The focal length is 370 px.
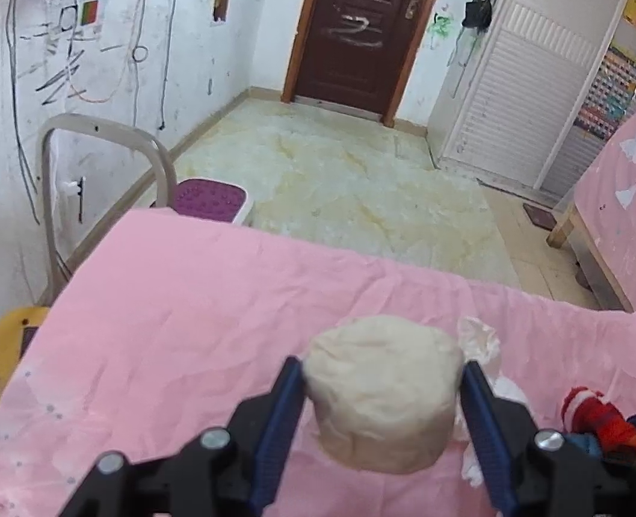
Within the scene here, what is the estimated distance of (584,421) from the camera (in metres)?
0.137

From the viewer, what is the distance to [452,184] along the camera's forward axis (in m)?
2.193

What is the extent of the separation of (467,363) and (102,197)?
56.33 inches

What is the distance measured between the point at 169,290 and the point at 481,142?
241.2cm

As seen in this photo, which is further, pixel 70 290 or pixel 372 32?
pixel 372 32

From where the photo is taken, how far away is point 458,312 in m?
0.222

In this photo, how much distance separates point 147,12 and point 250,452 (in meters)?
1.504

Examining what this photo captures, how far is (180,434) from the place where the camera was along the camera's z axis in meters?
0.137

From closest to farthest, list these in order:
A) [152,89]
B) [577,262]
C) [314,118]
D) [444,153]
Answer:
[152,89] < [577,262] < [444,153] < [314,118]

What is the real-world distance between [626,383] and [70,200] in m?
1.352

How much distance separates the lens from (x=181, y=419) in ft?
0.465

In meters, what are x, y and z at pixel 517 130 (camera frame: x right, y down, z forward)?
(1.258, -0.861, 2.061)

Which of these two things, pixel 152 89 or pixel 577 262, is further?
pixel 577 262

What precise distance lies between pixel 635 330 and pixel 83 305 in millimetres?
424

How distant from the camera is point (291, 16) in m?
2.331

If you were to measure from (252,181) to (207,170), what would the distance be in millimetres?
252

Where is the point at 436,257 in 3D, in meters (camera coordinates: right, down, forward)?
(0.519, -0.006, 1.573)

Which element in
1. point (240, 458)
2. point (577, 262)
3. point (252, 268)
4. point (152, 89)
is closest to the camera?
point (240, 458)

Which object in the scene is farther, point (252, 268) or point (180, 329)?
point (252, 268)

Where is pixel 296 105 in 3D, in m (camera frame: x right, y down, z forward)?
(-0.201, -1.193, 2.738)

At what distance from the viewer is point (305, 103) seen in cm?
279.5

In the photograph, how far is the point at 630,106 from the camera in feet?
5.717

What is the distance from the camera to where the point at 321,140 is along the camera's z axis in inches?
90.27
